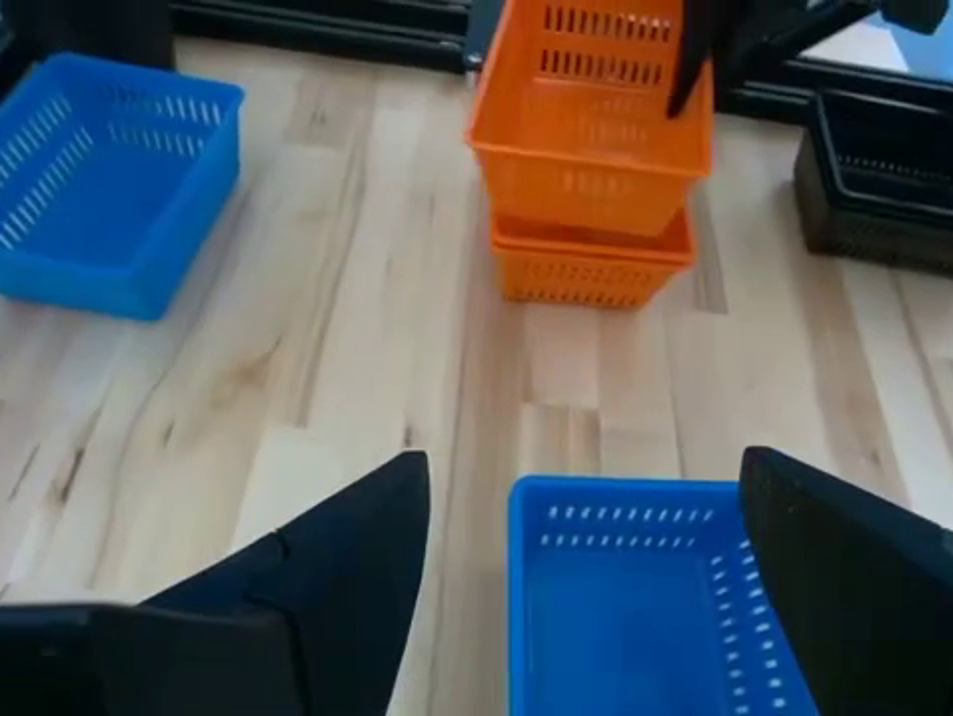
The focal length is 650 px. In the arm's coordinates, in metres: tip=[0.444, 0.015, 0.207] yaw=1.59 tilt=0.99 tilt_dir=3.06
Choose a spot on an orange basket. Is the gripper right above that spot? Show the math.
Orange basket: at (562, 263)
Spot straight below the gripper: (480, 698)
Offset right in the picture ~ 0.032 m
Offset up in the picture ~ 0.207 m
Picture right, in the arm's axes = (cos(yaw), sin(yaw)) = (cos(1.59), sin(1.59)) = (-0.019, 1.000)
Picture up, in the arm's axes = (-sin(yaw), cos(yaw)) = (-1.000, -0.019)
Move = offset right * picture right + offset up * picture up = 0.032 * (-0.019, 1.000) + 0.207 * (-1.000, -0.019) = (-0.208, 0.028) m
Goal = tip + move = (0.444, 0.015) + (-0.208, 0.028) = (0.236, 0.043) m
Distance to move = sqrt((-0.208)**2 + 0.028**2) = 0.210 m
Lined up (within 0.02 m)? 0.210 >= 0.02, so no
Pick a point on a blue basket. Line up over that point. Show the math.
Blue basket: at (68, 207)
Spot straight below the gripper: (480, 698)
Offset right in the picture ~ -0.257 m
Offset up in the picture ~ 0.253 m
Picture right, in the arm's axes = (cos(yaw), sin(yaw)) = (cos(1.59), sin(1.59)) = (-0.019, 1.000)
Picture up, in the arm's axes = (-sin(yaw), cos(yaw)) = (-1.000, -0.019)
Move = offset right * picture right + offset up * picture up = -0.257 * (-0.019, 1.000) + 0.253 * (-1.000, -0.019) = (-0.248, -0.262) m
Goal = tip + move = (0.444, 0.015) + (-0.248, -0.262) = (0.196, -0.247) m
Distance to move = sqrt((-0.248)**2 + (-0.262)**2) = 0.361 m
Already lined up (within 0.02 m)? 0.361 >= 0.02, so no
